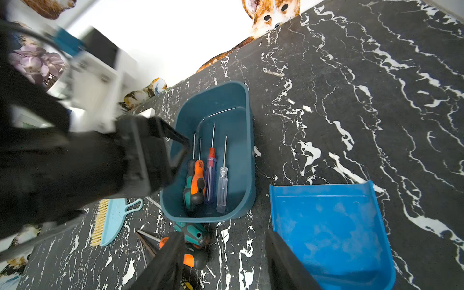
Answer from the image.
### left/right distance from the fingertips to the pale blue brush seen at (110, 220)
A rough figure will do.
left: 0.29 m

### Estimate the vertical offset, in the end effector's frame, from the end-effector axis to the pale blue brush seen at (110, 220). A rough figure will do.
down: 0.25 m

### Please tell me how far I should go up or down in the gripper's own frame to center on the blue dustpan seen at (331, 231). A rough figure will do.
down: 0.09 m

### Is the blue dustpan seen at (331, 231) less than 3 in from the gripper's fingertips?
no

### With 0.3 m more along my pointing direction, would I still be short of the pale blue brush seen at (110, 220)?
no

